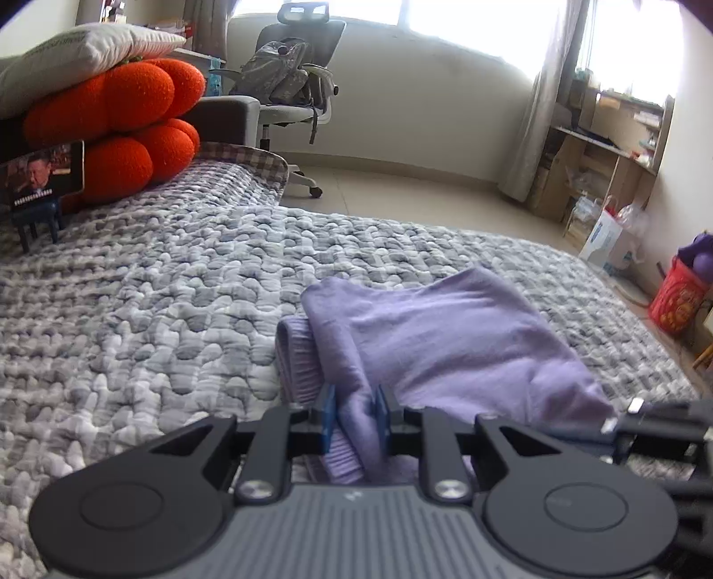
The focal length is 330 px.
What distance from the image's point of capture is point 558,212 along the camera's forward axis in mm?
2084

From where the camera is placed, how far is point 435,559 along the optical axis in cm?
4.2

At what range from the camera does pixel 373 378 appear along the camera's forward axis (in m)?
0.174

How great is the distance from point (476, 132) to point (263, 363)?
2506mm

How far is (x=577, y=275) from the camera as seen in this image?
0.383 metres

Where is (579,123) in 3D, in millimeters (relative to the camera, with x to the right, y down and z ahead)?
(1706, -1445, 1775)

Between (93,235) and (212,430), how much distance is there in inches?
15.29

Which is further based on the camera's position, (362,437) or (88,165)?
(88,165)

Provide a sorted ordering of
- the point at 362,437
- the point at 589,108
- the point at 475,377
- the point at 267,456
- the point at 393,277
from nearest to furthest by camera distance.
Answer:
the point at 267,456 → the point at 362,437 → the point at 475,377 → the point at 393,277 → the point at 589,108

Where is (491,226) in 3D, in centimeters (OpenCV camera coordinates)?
(78.2, -50.0, 173.4)

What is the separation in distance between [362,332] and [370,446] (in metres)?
0.080

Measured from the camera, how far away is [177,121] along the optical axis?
1.643ft

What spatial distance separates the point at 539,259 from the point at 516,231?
1603 millimetres

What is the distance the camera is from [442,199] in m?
1.958

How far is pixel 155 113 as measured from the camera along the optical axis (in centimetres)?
39.9

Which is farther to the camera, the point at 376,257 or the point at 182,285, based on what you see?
the point at 376,257

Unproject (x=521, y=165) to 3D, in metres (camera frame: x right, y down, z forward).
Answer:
(1.215, -1.075, 2.017)

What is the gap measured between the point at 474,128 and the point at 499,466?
2.564 metres

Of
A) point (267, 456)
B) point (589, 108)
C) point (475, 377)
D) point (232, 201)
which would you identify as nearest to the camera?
point (267, 456)

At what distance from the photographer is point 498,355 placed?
0.644 feet

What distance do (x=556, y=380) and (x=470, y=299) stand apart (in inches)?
3.43

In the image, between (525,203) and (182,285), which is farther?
(525,203)

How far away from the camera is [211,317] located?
21.3 centimetres
